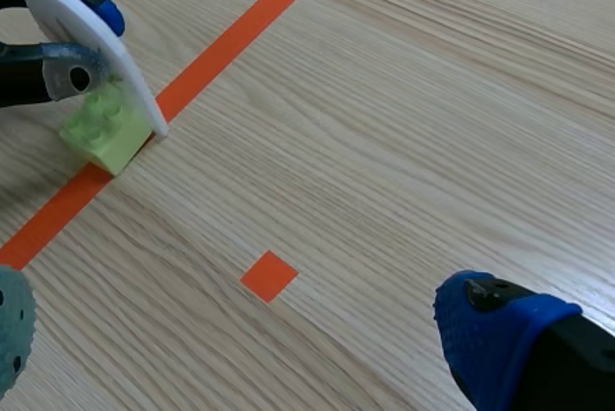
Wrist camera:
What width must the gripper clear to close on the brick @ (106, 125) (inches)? That'd be about 1.4 in.
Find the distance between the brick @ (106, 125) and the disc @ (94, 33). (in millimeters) approx 48 mm
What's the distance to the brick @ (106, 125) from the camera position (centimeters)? Roughly 26.9 cm.
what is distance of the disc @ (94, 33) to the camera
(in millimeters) Close to 231 mm.
